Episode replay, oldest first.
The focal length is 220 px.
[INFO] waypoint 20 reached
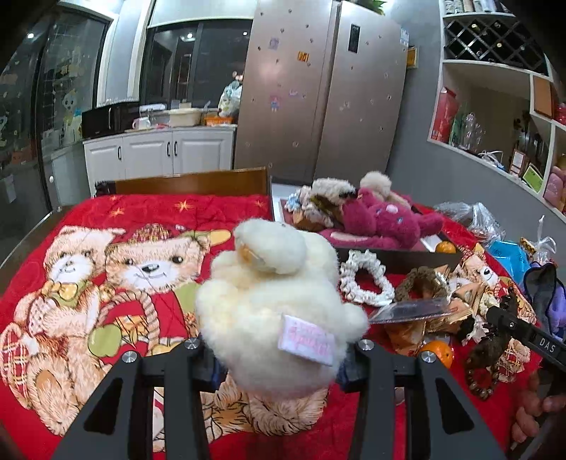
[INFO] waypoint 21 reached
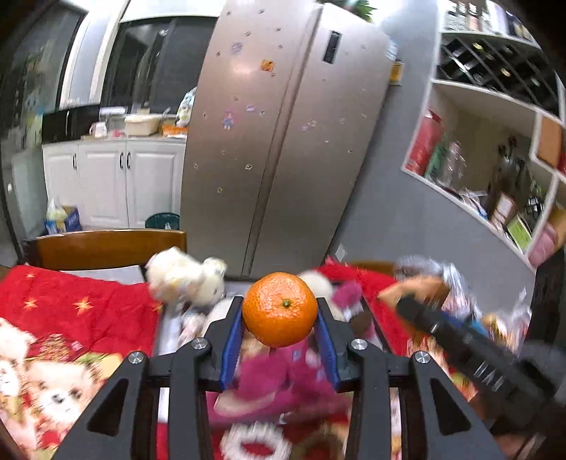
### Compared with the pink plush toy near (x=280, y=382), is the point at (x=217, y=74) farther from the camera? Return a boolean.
True

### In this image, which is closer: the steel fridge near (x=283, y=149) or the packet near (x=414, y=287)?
The packet is closer to the camera.

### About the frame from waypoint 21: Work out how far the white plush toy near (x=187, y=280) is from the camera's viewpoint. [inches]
8.7 in from the camera.

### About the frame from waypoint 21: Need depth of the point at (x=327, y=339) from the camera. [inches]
It's 3.4 in away.

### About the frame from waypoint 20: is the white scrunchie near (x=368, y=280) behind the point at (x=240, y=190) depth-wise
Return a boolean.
False

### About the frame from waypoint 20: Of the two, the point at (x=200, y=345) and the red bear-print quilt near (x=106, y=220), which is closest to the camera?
Should be the point at (x=200, y=345).

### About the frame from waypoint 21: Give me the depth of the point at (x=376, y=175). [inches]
It's about 40.8 in away.

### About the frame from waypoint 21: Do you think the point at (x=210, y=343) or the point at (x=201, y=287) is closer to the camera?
I'd say the point at (x=210, y=343).

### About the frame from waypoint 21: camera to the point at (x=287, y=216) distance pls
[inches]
About 45.9 in from the camera.

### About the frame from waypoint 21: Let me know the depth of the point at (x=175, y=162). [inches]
Roughly 48.1 in.

